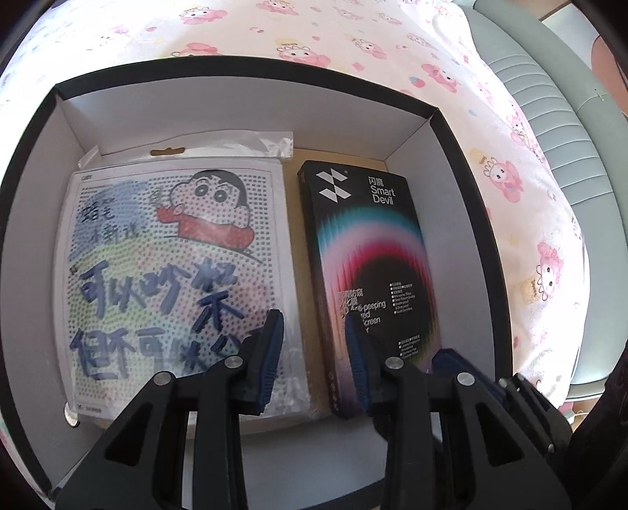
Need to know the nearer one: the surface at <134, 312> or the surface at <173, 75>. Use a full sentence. In this photo, of the surface at <134, 312> and the surface at <173, 75>, the one closer to the camera is the surface at <173, 75>.
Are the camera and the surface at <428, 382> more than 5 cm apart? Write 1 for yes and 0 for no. 1
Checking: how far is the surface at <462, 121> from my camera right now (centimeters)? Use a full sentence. The photo places the surface at <462, 121> at a depth of 31.9 cm.
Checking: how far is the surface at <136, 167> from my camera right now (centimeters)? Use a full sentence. The camera is separated from the surface at <136, 167> by 12.9 cm.
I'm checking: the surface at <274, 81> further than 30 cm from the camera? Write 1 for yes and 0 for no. 0
